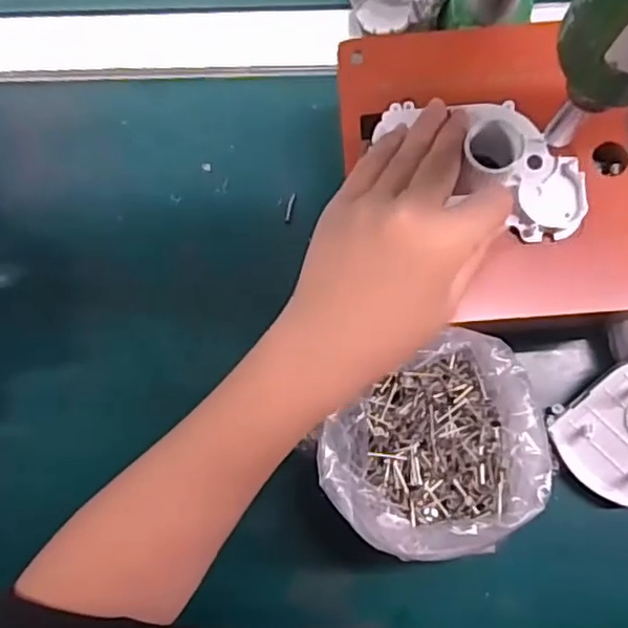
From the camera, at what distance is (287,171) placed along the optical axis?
41.5cm

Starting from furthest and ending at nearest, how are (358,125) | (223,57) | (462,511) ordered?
(223,57) → (358,125) → (462,511)

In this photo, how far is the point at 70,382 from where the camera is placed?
0.401m

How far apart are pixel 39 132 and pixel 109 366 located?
0.511 ft

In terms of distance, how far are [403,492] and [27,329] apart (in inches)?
10.14

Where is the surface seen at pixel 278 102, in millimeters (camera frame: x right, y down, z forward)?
(-22, -129, 420)

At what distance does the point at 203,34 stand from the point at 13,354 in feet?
1.022

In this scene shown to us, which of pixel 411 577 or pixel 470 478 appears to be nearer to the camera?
pixel 470 478

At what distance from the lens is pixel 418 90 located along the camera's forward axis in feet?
1.130

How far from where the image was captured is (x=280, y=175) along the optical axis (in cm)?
41.5

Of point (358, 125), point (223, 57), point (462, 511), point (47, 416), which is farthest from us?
point (223, 57)

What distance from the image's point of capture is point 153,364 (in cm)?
40.5

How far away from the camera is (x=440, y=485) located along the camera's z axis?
30.2 cm

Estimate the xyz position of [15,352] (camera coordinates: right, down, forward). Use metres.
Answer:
(-0.187, 0.026, 0.406)

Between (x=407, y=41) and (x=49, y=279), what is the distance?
0.829 feet

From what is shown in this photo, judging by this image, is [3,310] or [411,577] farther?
[3,310]

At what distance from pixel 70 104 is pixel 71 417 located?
198 mm

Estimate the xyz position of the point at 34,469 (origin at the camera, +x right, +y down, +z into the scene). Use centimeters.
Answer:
(-17.2, 9.6, 38.9)

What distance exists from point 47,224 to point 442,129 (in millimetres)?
251

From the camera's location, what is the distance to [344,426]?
311mm

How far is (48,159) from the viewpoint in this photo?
16.74 inches

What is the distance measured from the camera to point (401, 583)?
357 millimetres

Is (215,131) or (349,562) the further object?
(215,131)
